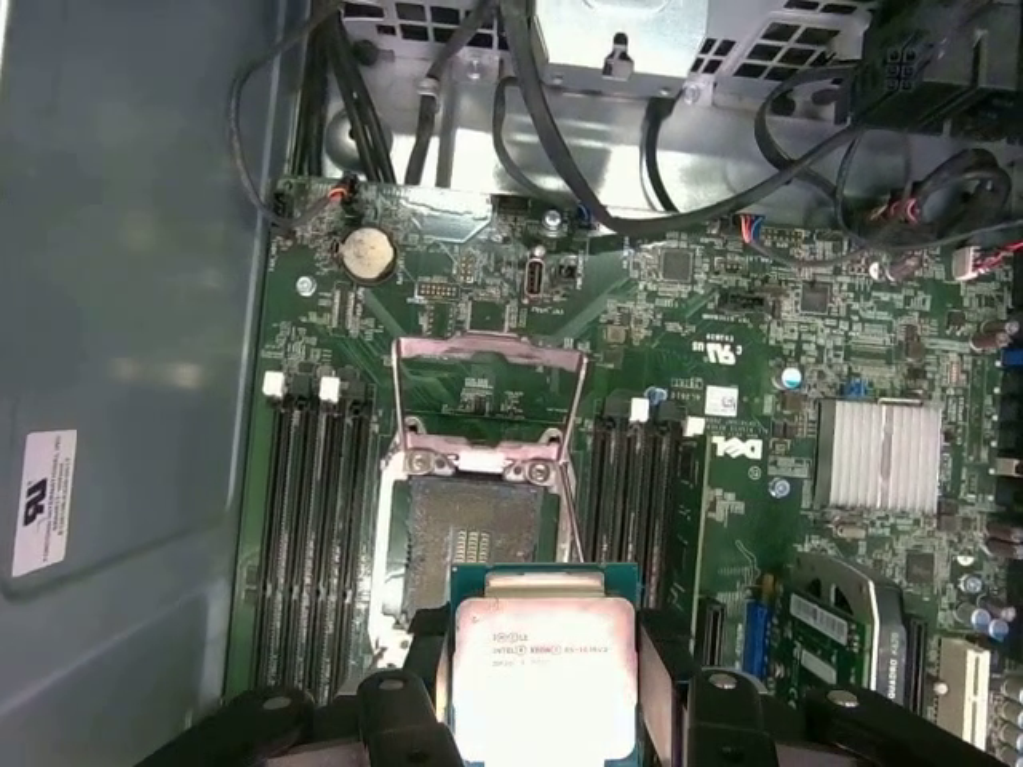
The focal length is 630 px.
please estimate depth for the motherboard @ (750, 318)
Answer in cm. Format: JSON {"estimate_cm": 25.8}
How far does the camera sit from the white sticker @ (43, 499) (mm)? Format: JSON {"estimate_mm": 138}
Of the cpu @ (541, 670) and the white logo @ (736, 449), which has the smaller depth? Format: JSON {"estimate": "cpu"}
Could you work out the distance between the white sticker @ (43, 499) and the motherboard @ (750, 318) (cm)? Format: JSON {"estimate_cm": 24.0}
